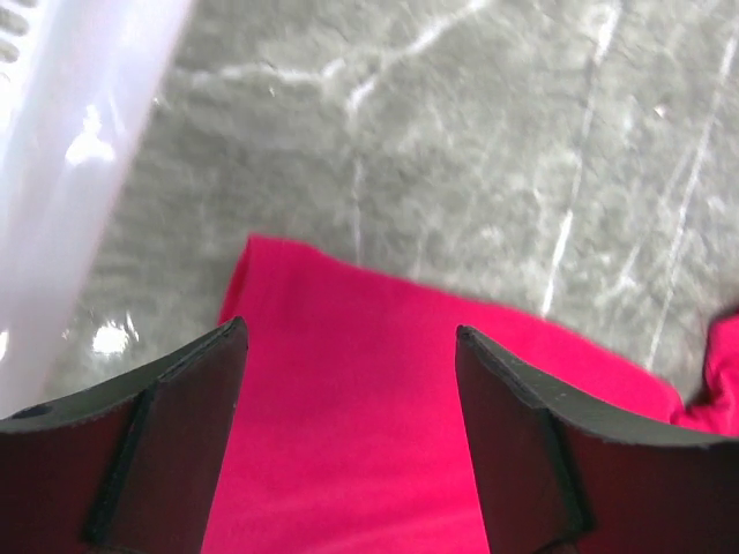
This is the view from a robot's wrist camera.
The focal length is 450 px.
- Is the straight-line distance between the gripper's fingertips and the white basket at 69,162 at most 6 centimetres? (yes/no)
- no
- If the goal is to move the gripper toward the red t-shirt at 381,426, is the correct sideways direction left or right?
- right
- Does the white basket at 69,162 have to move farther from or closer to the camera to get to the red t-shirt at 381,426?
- farther
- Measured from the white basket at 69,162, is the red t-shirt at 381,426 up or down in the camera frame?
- down
